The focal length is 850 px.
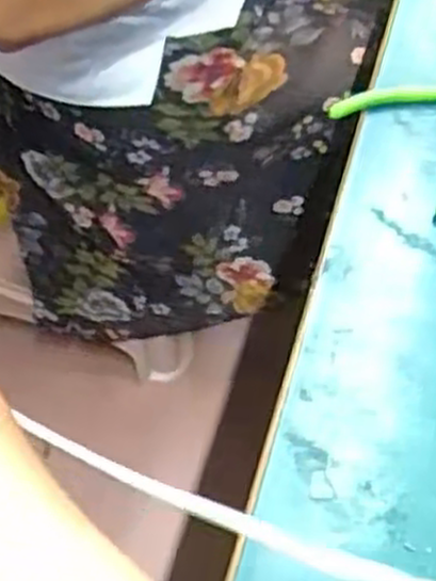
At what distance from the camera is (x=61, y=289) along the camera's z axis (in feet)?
3.697

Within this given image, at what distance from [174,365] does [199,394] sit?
57 millimetres

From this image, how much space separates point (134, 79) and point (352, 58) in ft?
0.690

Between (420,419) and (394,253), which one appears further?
(394,253)

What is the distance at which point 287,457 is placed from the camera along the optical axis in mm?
448

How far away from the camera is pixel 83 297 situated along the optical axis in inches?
44.62

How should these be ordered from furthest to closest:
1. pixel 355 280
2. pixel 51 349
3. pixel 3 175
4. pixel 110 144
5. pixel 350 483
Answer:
pixel 51 349 > pixel 3 175 > pixel 110 144 > pixel 355 280 > pixel 350 483

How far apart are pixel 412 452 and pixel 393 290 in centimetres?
10.3

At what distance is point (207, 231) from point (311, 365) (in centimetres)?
54.2

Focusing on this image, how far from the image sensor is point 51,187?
39.00 inches

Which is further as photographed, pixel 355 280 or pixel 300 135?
pixel 300 135

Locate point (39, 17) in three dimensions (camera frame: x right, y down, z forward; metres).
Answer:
(-0.129, -0.200, 0.646)

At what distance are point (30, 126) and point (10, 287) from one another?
330 mm

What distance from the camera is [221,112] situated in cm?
84.4

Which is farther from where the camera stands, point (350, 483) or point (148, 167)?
point (148, 167)

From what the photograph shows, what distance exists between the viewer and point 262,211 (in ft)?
3.196

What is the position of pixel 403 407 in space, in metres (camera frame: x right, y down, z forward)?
(0.103, 0.065, 0.466)

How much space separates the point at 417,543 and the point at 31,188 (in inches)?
27.81

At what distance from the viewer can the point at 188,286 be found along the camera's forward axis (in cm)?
108.7

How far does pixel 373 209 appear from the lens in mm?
539

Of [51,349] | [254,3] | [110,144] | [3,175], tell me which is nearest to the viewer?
[254,3]

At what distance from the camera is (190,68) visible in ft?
2.635

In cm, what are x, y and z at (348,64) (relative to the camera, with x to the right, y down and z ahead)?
(12.7, -22.1, 82.9)
